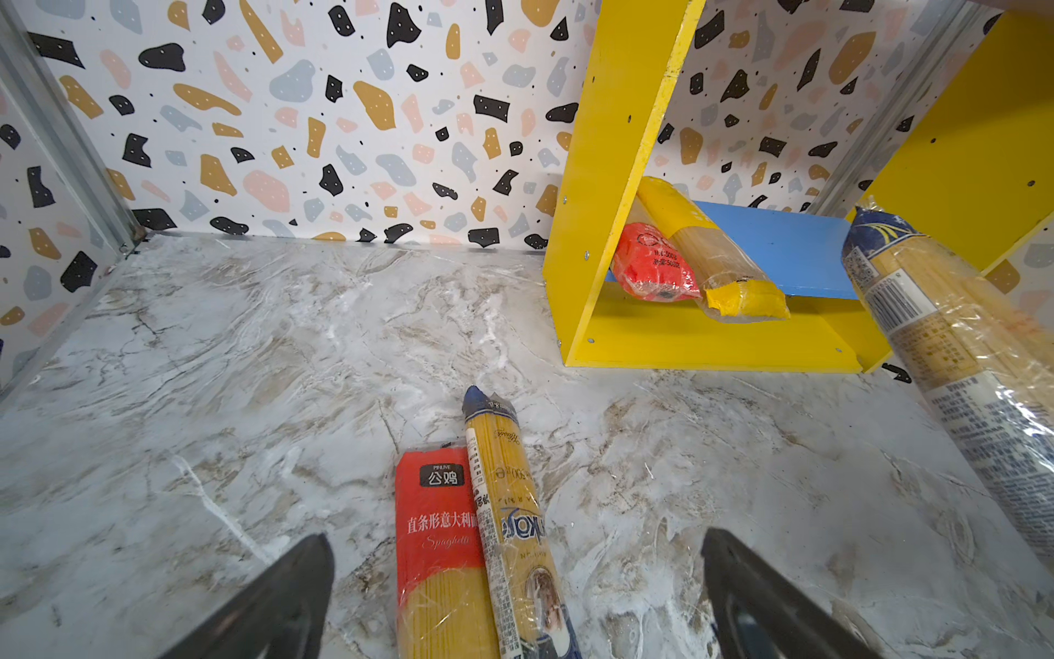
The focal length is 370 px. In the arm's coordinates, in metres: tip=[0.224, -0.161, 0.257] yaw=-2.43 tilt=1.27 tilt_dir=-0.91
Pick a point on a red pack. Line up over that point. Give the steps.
Red pack: at (653, 273)
Spot straight below the gripper: below the picture
Gap right in the picture ≈ 0.142 m
Gap up in the picture ≈ 0.260 m
Picture right, in the arm's axes = (cos(yaw), sin(yaw)) = (cos(-2.43), sin(-2.43)) = (-0.757, -0.653)
Picture up, in the arm's axes = (-sin(yaw), cos(yaw)) = (0.653, -0.757)
Move = gap right · picture right + gap up · picture up = 0.142 · (-0.757, -0.653) + 0.260 · (0.653, -0.757) = (0.062, -0.290) m
Target = tip + move = (0.224, -0.161) + (0.062, -0.290) = (0.286, -0.451) m
Distance to move = √(0.062² + (-0.290)²) = 0.297 m
Already lined up (within 0.02 m)? 0.297 ≥ 0.02, so no
